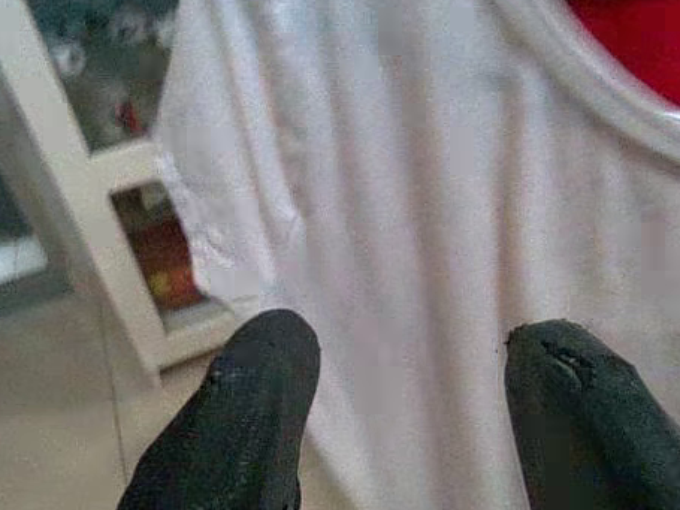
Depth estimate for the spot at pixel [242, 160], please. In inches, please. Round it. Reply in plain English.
The spot at pixel [242, 160] sits 14 in from the camera.

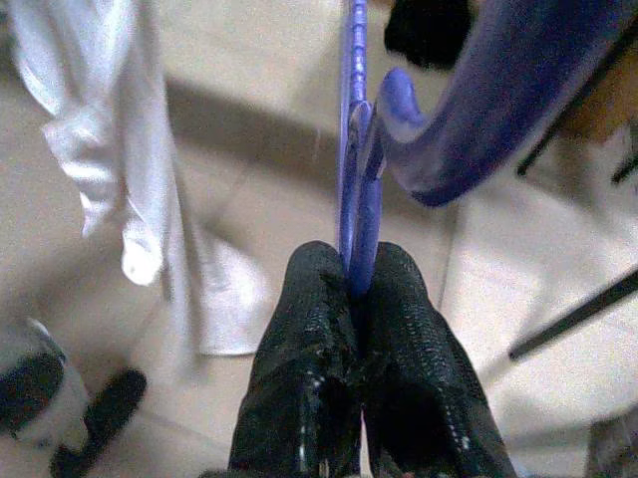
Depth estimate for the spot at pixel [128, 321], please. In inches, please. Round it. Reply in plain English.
The spot at pixel [128, 321] sits 32 in from the camera.

